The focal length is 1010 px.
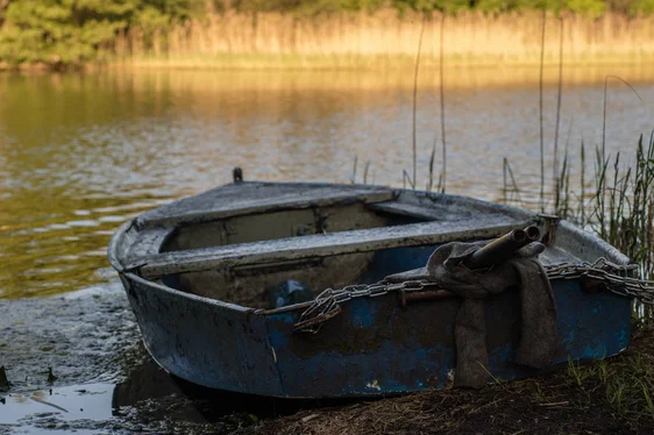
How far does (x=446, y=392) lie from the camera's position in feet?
13.4

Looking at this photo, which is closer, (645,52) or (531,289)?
(531,289)

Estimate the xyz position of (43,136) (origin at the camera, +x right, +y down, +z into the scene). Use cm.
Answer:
(-465, -133, 1646)

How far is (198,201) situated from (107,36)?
28.2 metres

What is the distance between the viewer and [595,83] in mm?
23427

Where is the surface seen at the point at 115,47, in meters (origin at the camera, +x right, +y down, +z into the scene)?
(-7.29, -5.88, 34.65)

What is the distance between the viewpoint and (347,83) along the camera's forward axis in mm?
25316

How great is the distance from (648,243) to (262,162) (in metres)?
8.57

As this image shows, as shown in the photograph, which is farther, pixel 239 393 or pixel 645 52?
pixel 645 52

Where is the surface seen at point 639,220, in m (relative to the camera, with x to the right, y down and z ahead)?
(1.93, 0.02, 6.21)

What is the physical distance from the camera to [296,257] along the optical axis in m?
4.84

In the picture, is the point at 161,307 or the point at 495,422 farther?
the point at 161,307

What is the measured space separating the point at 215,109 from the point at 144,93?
4.30 m

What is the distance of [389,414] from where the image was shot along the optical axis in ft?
12.8

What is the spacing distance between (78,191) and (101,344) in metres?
5.92

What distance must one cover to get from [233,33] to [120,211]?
19748 mm

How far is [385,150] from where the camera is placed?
1422 centimetres

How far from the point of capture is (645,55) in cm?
2747

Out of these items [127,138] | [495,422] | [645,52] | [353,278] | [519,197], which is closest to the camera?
[495,422]

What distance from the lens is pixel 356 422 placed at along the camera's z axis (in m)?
3.89

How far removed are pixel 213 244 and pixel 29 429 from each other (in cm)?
213

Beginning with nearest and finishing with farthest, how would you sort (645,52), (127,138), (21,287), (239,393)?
(239,393) → (21,287) → (127,138) → (645,52)

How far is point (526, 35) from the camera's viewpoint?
87.2ft
